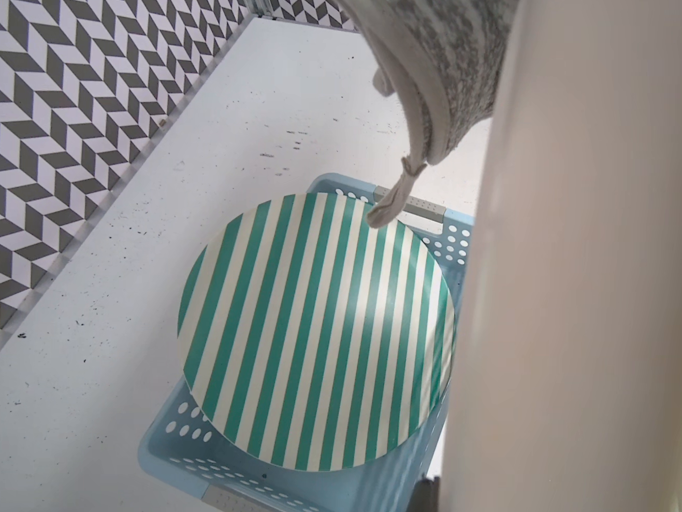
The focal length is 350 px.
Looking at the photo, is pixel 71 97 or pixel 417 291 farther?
pixel 71 97

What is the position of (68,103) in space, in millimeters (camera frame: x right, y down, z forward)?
(-313, -167, 529)

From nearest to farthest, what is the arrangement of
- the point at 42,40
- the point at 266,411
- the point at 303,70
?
the point at 266,411, the point at 42,40, the point at 303,70

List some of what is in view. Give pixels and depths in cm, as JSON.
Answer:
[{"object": "pale blue basket", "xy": [235, 476], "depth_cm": 33.0}, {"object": "green-striped plate", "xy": [316, 332], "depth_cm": 32.7}]

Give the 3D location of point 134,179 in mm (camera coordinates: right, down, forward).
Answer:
(-278, -97, 588)

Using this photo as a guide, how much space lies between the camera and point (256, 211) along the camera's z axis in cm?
35.9

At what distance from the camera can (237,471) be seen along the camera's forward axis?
0.342 meters

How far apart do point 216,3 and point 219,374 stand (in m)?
0.630

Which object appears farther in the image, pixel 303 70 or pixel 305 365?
pixel 303 70

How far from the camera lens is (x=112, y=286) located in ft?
1.643

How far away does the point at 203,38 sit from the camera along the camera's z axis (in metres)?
0.686

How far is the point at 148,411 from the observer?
40.4 cm

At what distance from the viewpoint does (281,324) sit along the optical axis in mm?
329

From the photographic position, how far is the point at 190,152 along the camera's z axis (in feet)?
1.965

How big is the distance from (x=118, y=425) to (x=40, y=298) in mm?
200

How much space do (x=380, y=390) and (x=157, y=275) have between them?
32.5 centimetres

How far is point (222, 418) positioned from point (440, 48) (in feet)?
0.982

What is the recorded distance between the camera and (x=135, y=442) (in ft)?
1.282
